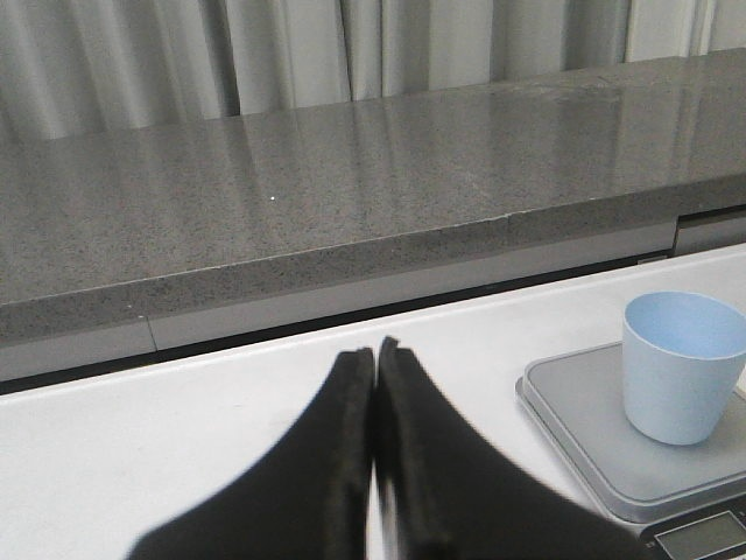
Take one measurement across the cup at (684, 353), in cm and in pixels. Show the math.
Real span ~ 10.1 cm
Edges: (684, 292), (684, 445)
Span in the image = 445 - 292 = 153 px
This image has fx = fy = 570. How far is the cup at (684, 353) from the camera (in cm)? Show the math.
Distance from the camera = focal length * real span / span in the image = 570 * 10.1 / 153 = 37.6 cm
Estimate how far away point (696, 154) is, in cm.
69.7
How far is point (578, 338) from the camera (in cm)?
55.6
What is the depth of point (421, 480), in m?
0.071
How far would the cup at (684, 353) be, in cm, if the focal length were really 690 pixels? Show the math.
Distance from the camera = focal length * real span / span in the image = 690 * 10.1 / 153 = 45.5 cm
